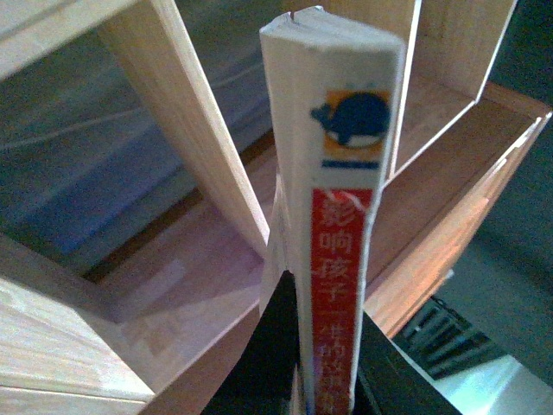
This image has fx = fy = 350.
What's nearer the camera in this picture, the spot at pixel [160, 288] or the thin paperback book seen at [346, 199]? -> That would be the thin paperback book seen at [346, 199].
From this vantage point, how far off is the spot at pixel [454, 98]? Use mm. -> Maybe 856 millimetres.
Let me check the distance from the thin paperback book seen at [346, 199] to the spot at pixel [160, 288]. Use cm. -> The distance is about 78.9 centimetres.
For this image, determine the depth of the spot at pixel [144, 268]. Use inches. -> Depth: 31.9 inches.
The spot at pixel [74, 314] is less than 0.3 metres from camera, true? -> no
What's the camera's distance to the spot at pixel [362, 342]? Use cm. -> I'd say 7.1 centimetres.
